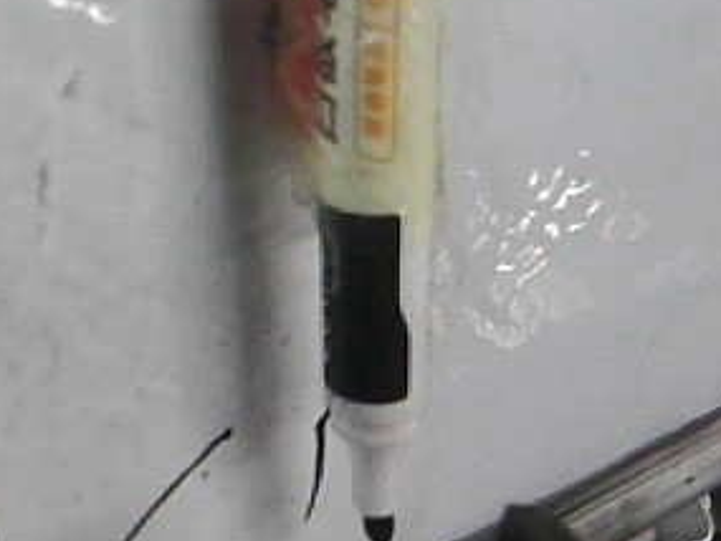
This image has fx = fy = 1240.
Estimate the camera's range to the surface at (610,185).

The depth is 0.249 meters.

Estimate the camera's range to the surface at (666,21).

The depth is 0.246 meters.

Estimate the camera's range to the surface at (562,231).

The depth is 0.242 meters.

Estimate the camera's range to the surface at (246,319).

The depth is 0.194 meters.

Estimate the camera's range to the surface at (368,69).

The depth is 0.150 meters.

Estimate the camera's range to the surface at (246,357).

The depth is 0.196 meters.

